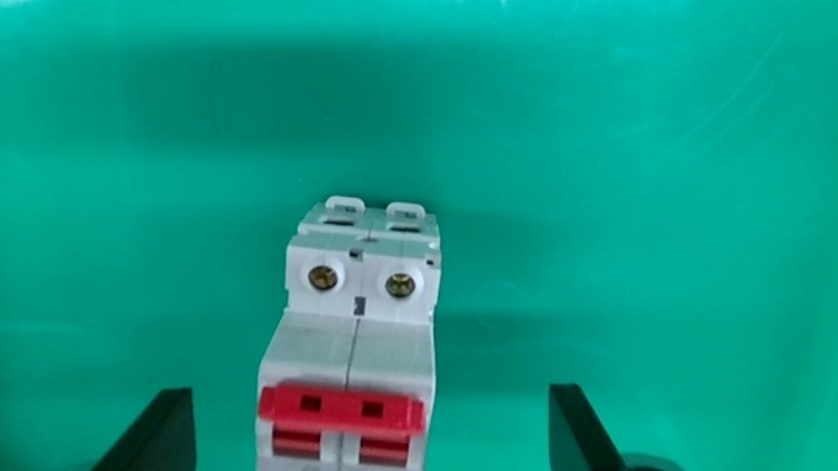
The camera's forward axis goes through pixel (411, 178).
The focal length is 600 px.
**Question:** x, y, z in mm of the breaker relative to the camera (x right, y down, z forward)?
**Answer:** (-13, 39, 121)

